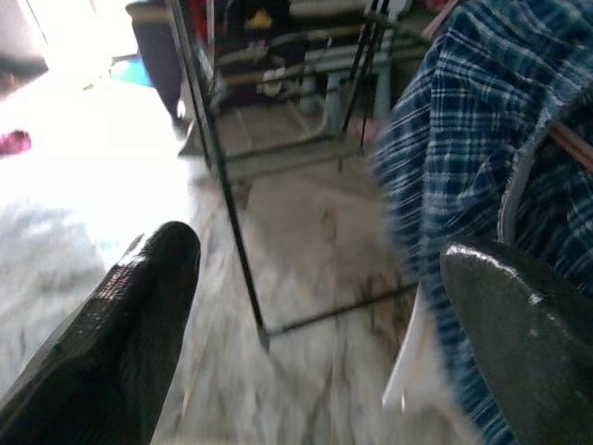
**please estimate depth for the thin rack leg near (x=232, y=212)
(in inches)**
29.3

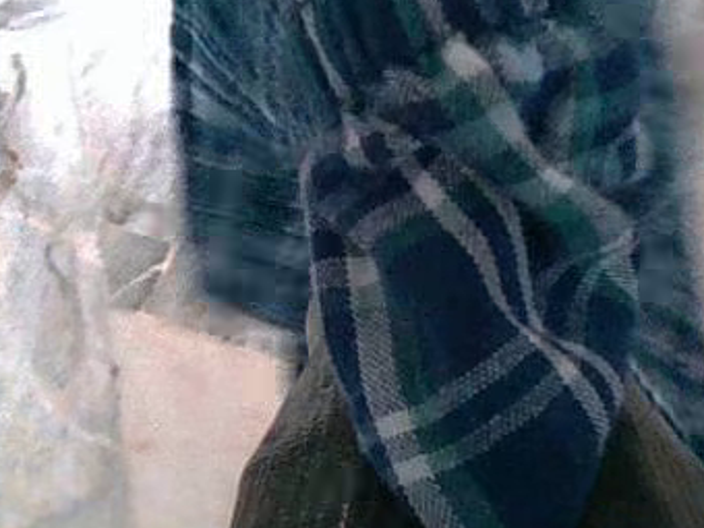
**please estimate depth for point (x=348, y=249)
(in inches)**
2.7

